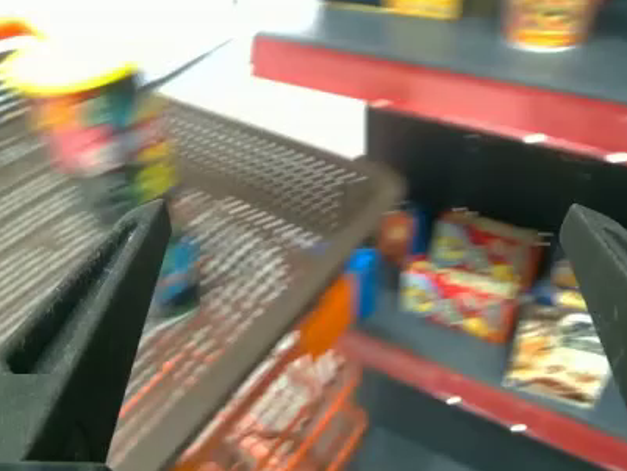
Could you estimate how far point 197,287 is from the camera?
0.444 metres

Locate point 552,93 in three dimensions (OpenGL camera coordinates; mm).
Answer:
(199, 118, -425)

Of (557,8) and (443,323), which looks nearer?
(557,8)

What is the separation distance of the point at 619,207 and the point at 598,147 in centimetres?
29.1

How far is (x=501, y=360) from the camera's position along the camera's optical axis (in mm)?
679

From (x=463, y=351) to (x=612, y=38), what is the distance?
40.9cm

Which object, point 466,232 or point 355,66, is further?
point 466,232

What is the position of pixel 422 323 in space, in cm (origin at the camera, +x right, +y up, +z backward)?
(15.6, -12.2, -72.3)

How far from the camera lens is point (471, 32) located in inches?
19.86

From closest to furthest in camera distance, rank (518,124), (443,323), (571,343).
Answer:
1. (518,124)
2. (571,343)
3. (443,323)

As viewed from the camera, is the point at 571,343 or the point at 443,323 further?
the point at 443,323

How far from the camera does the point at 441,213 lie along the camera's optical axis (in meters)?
0.778

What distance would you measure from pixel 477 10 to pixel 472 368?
1.423 feet

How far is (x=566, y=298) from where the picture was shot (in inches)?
22.56

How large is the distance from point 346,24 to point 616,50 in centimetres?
25.4

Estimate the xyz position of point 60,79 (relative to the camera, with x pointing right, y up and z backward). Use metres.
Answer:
(-0.137, 0.085, -0.284)

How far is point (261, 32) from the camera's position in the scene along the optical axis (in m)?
0.522

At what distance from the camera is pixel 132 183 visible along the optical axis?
12.99 inches

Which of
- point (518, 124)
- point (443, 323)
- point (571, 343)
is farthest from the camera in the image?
point (443, 323)

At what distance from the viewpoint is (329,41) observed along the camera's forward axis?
1.626 feet

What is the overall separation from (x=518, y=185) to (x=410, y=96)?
31.8cm

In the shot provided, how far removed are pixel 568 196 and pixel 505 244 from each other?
0.104 metres

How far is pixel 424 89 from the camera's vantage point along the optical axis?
0.474m
